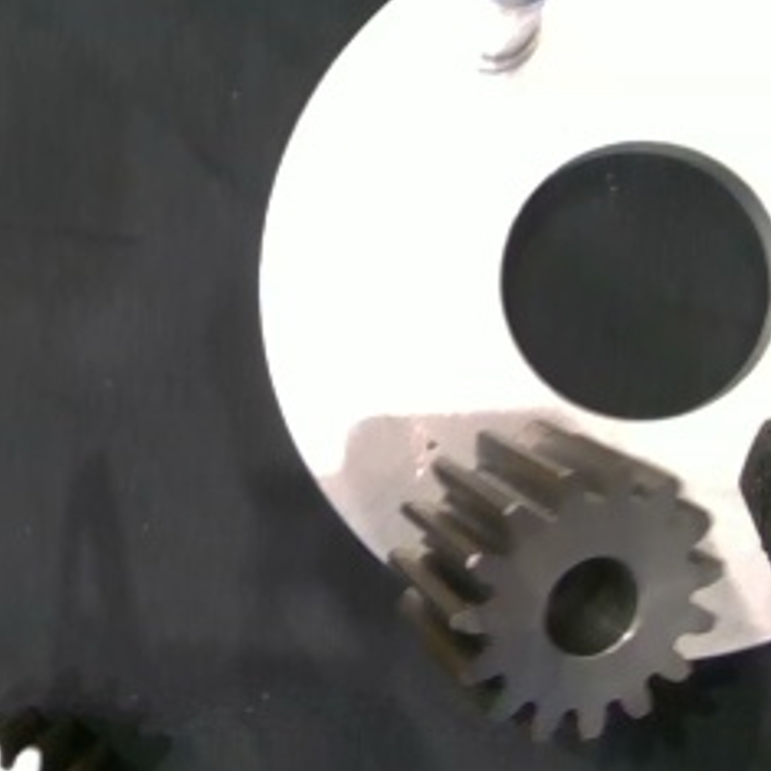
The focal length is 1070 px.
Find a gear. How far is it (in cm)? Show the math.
Location: (559, 572)
Edge pixels: (405, 514), (676, 639)
Size in the image = √((676 − 405)² + (639 − 514)²) = 298 px
Physical size ≈ 4.4 cm
Depth = focal length × physical size / size in the image = 1070 × 4.4 / 298 = 15.8 cm
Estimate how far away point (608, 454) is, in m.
0.163
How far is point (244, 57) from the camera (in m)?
0.205
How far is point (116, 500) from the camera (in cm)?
20.7
